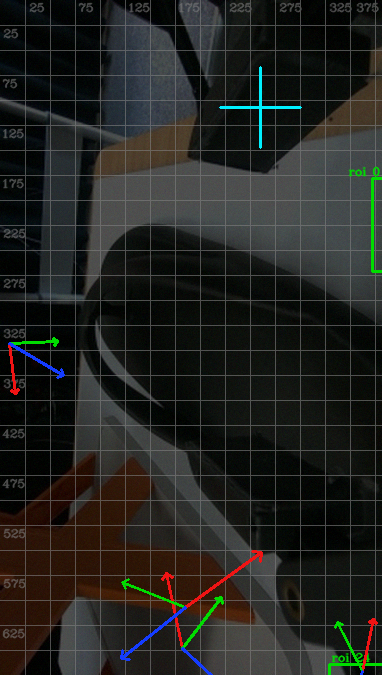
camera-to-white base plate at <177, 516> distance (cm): 23.4
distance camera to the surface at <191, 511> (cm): 23.5
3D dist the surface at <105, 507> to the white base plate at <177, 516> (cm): 4.8
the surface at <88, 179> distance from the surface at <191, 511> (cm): 215.2
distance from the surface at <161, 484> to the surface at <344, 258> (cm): 20.1
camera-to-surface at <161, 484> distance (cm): 25.7
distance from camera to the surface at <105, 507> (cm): 22.9
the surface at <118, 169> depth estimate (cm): 37.1
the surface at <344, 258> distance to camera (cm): 14.6
